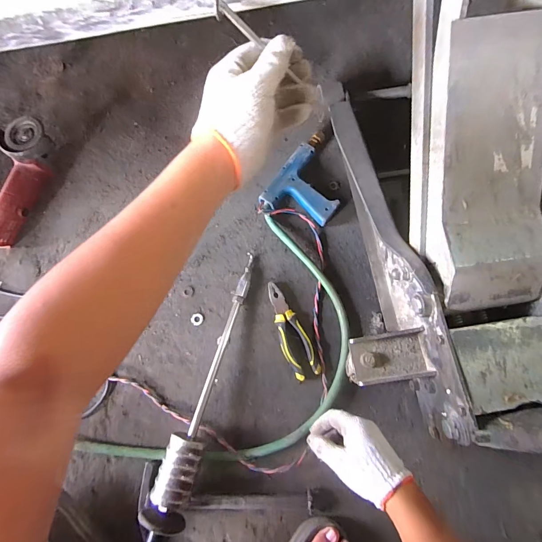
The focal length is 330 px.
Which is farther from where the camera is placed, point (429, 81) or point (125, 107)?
point (125, 107)

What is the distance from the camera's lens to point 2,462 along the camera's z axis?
0.20m

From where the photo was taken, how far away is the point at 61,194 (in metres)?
0.75

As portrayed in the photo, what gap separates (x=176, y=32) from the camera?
856mm

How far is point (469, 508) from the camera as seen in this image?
22.54 inches

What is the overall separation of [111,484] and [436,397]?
59.3cm

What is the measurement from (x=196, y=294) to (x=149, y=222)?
0.43 metres

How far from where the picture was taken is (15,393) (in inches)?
8.51

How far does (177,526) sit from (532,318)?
63.5cm

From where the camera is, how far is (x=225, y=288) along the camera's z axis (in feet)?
2.27

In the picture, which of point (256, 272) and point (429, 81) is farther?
point (256, 272)

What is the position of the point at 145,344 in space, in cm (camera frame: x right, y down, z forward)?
(-25.1, 14.7, 66.2)

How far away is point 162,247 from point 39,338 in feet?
0.35

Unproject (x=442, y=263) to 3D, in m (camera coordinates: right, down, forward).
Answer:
(0.254, -0.012, 0.490)

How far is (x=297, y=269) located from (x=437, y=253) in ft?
0.92

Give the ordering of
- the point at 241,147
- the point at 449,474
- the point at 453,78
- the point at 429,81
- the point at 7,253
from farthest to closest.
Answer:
the point at 7,253, the point at 449,474, the point at 429,81, the point at 453,78, the point at 241,147

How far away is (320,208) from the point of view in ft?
2.29

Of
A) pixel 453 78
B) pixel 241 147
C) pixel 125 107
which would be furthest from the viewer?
pixel 125 107

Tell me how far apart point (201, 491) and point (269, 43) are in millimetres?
702

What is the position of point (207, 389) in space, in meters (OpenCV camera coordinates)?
(-0.119, 0.221, 0.614)

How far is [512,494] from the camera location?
1.844 feet

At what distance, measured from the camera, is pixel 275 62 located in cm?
30.1

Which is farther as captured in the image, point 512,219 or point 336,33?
point 336,33
